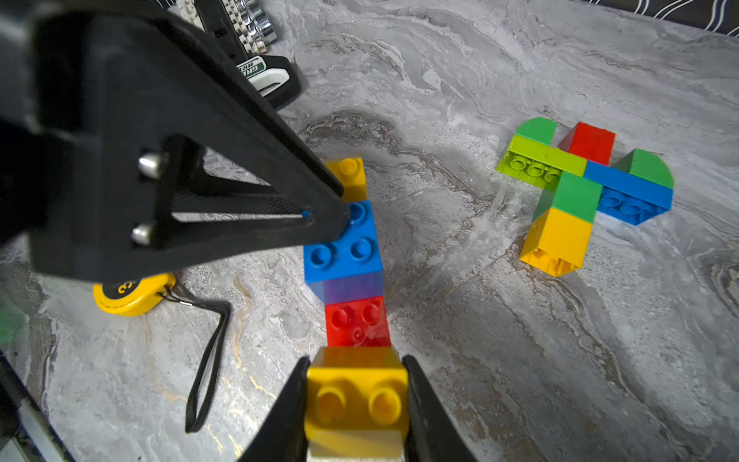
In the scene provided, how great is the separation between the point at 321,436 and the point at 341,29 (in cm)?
44.5

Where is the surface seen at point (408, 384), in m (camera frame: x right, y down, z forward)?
(0.016, 0.046, 0.080)

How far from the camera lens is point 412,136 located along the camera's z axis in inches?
11.64

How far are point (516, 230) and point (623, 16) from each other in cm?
34.4

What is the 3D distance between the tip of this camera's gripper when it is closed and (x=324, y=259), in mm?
42

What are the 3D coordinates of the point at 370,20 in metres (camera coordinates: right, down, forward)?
(0.019, -0.282, 0.380)

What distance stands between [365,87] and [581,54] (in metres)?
0.27

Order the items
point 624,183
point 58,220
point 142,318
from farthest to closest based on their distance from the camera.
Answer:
1. point 142,318
2. point 624,183
3. point 58,220

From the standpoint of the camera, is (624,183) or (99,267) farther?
(624,183)

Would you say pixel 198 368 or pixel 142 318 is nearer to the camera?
pixel 198 368

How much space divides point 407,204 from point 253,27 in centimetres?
32.4

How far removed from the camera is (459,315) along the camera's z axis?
221mm

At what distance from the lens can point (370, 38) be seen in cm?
36.5

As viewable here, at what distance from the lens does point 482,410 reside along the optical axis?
195 mm

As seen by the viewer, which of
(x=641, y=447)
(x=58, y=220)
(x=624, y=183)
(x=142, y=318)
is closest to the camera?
(x=58, y=220)

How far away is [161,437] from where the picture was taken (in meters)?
0.20

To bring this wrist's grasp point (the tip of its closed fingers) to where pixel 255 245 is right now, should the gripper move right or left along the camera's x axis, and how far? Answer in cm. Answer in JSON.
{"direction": "left", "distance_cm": 3.7}

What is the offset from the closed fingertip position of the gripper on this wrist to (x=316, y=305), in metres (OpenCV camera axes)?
(-0.038, 0.016, 0.138)

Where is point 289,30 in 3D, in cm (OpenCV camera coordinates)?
(-10.2, -27.4, 38.8)

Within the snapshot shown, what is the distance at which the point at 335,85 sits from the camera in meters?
0.34

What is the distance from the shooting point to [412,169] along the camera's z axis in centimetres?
27.9

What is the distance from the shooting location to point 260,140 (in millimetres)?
74

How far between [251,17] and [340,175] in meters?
0.37

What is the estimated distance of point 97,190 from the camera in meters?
0.06

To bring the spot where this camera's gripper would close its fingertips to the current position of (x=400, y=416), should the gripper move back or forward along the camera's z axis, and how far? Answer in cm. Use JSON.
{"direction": "back", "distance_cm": 1.8}

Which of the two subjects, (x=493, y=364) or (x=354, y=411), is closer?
(x=354, y=411)

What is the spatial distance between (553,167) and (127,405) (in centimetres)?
41.8
